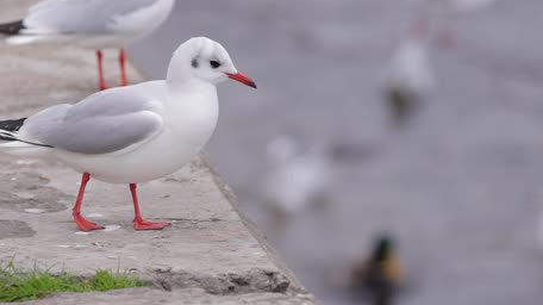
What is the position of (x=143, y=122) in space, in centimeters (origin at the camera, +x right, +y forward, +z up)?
(-44, 1075, 10)

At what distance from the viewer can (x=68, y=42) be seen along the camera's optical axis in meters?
14.5

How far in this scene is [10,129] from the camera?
11.0 meters

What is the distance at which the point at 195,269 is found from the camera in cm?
1008

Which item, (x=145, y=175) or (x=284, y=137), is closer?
(x=145, y=175)

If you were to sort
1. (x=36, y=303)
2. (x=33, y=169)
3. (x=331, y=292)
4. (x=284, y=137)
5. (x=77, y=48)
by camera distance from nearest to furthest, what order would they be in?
(x=36, y=303)
(x=33, y=169)
(x=77, y=48)
(x=331, y=292)
(x=284, y=137)

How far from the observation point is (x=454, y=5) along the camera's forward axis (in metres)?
35.1

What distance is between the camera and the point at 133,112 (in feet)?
35.6

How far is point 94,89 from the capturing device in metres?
14.7

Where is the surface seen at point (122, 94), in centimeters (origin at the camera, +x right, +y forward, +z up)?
(-53, 1102, 20)

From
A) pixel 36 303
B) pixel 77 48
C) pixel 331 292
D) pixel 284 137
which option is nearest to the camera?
pixel 36 303

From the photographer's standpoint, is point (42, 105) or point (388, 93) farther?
point (388, 93)

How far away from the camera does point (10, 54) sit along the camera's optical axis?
53.1 feet

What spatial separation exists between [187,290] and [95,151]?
1.25 metres

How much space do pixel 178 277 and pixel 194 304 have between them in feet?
1.77

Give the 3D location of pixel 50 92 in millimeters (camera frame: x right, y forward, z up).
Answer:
(-1024, 14509, 279)

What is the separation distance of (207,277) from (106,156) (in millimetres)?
1083

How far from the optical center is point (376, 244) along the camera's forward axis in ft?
75.9

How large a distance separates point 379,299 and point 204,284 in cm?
1300

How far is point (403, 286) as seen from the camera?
23.2 m

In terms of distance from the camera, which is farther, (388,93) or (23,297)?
(388,93)

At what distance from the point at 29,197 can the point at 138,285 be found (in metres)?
2.06

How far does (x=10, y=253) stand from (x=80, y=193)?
0.77 m
